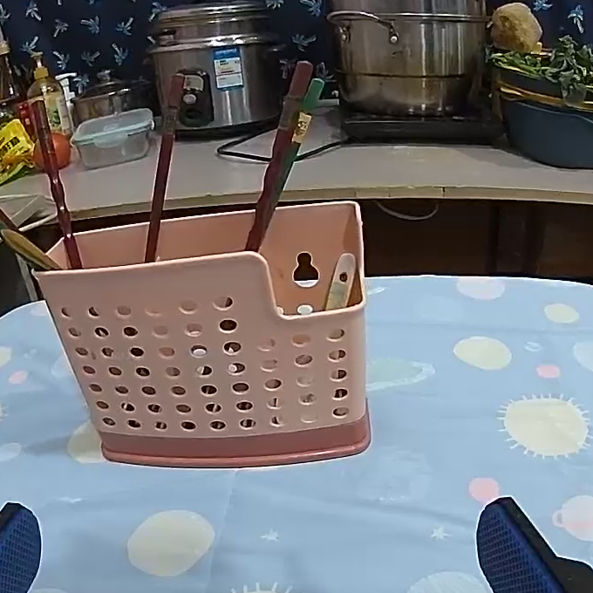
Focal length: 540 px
true width of the basket at (204, 357) ... 178 mm
the basket at (204, 357) distance from viewpoint ... 303 mm
estimated depth of the dark red chopstick at (64, 214) ... 324 mm
